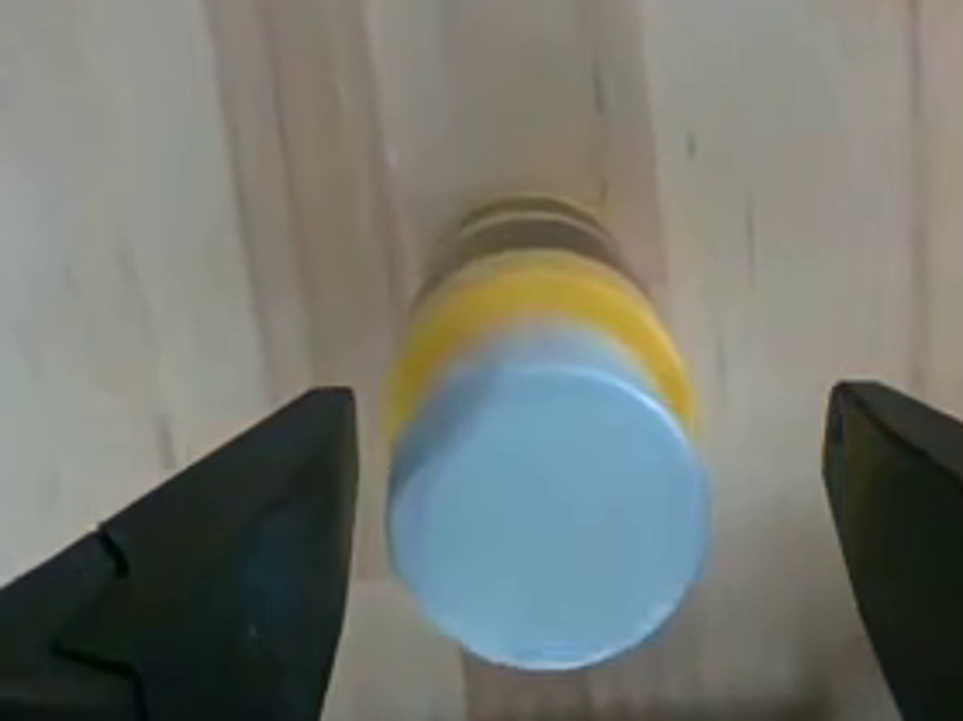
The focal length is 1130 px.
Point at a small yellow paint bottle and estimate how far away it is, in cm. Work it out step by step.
Pixel: (547, 453)
Edge pixels: (385, 444), (695, 425)
Span in pixels = √((695 - 385)² + (444 - 425)²) = 311 px
True span ≈ 2.7 cm
Distance from the camera = focal length × true span / span in pixels = 1130 × 2.7 / 311 = 9.8 cm
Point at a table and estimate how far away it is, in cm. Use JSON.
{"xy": [277, 53], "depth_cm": 18.4}
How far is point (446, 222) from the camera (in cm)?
18.9
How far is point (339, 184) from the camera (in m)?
0.188
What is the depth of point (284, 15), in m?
0.183
